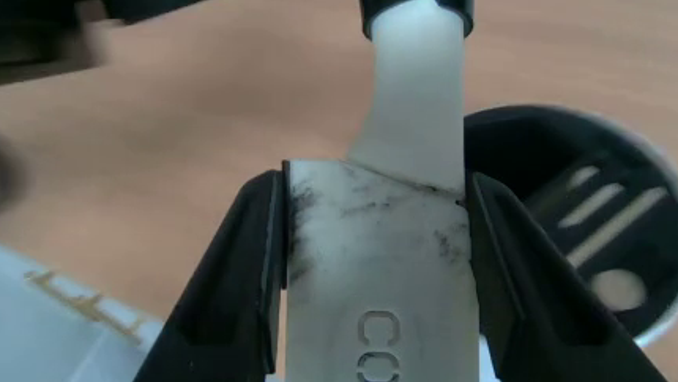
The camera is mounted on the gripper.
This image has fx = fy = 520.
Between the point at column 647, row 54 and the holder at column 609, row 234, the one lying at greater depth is the point at column 647, row 54.
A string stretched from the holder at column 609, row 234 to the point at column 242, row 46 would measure 603 millimetres.
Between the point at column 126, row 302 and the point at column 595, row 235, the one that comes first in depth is the point at column 595, row 235.
